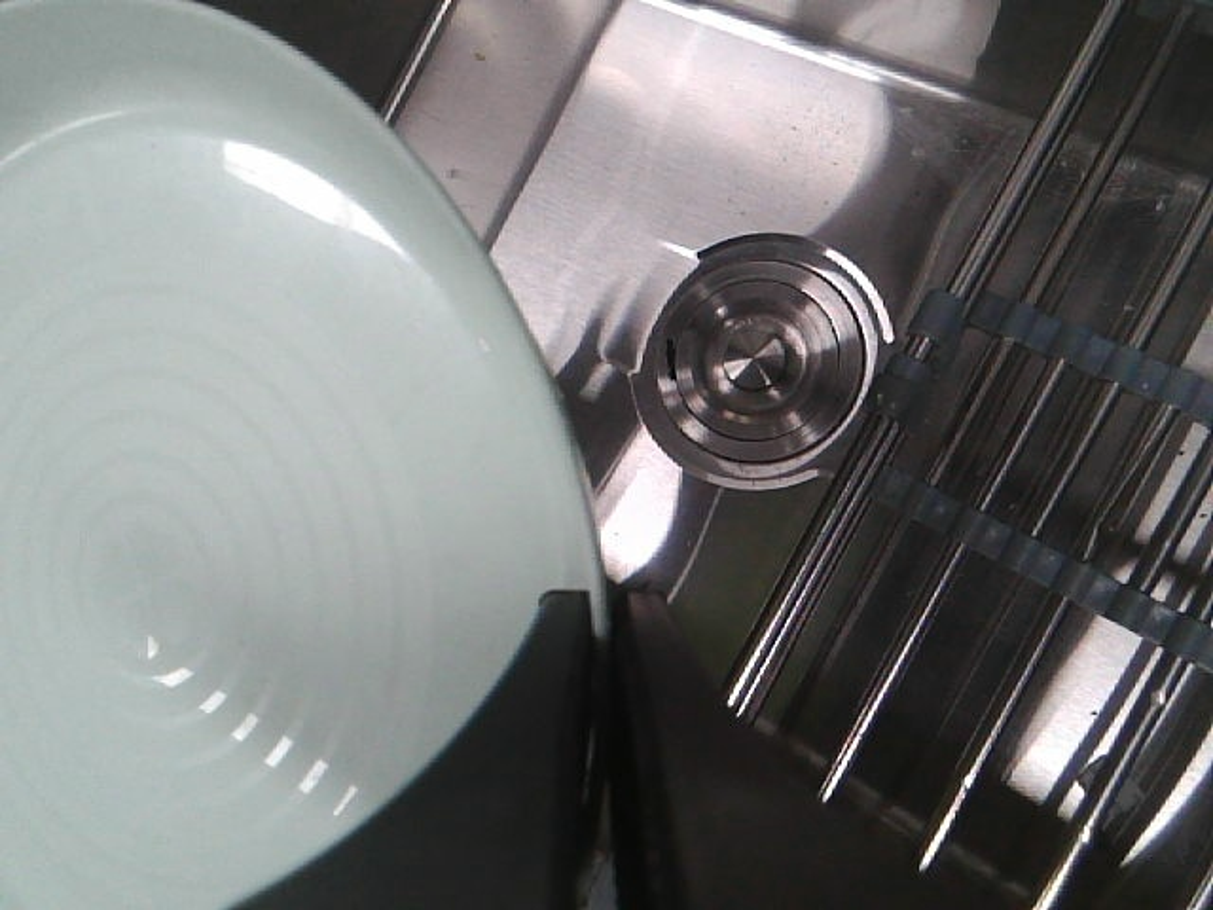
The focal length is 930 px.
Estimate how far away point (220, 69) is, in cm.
14.0
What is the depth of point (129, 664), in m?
0.158
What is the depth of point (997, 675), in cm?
39.0
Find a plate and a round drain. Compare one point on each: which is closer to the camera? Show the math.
Plate: pixel (292, 493), depth ≈ 14.8 cm
Round drain: pixel (751, 380), depth ≈ 46.2 cm
Comparison: 14.8 < 46.2
Closer to the camera: plate
